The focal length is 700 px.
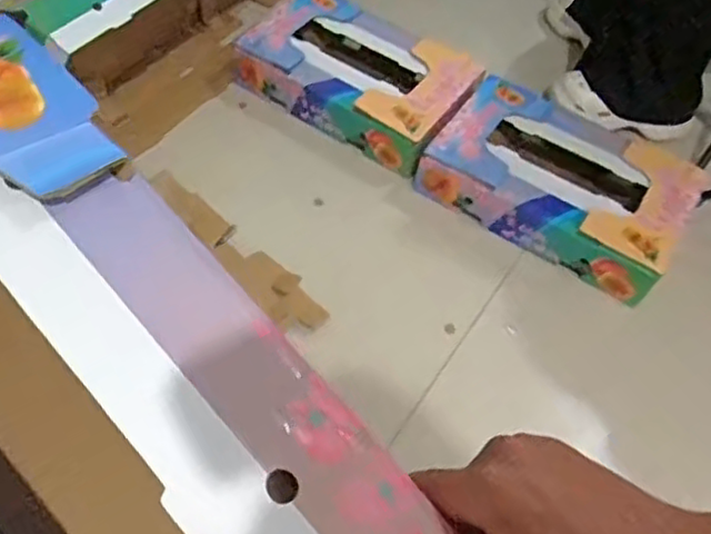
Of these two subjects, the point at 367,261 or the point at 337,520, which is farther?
the point at 367,261

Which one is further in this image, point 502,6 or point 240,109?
point 502,6

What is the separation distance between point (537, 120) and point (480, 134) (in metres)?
0.119

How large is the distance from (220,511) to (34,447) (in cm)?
13.4

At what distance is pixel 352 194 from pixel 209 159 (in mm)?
254

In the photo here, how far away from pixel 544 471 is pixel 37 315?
0.245m

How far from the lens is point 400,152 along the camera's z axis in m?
1.192

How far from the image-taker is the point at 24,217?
33.2 cm

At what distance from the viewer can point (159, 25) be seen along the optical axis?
4.325 ft

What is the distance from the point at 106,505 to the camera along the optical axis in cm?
37.0

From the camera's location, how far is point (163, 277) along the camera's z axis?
34.7 centimetres

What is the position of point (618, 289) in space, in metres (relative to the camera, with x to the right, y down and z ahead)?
(0.399, 0.033, 1.113)

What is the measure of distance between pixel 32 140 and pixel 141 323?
111mm

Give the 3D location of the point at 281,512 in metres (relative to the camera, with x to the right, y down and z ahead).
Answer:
(-0.032, 0.105, 0.309)

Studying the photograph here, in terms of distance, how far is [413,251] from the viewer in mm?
1139

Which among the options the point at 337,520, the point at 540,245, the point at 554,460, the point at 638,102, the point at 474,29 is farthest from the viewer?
the point at 474,29

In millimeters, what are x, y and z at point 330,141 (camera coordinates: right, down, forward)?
(-46, -225, 1254)

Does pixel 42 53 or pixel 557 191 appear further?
pixel 557 191

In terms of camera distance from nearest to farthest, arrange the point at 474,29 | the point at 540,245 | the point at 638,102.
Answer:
1. the point at 540,245
2. the point at 638,102
3. the point at 474,29

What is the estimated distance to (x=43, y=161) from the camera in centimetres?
34.2

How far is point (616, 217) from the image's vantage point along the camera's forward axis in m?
1.092

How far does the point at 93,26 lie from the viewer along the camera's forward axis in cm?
101.6

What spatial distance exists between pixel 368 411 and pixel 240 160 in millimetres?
496
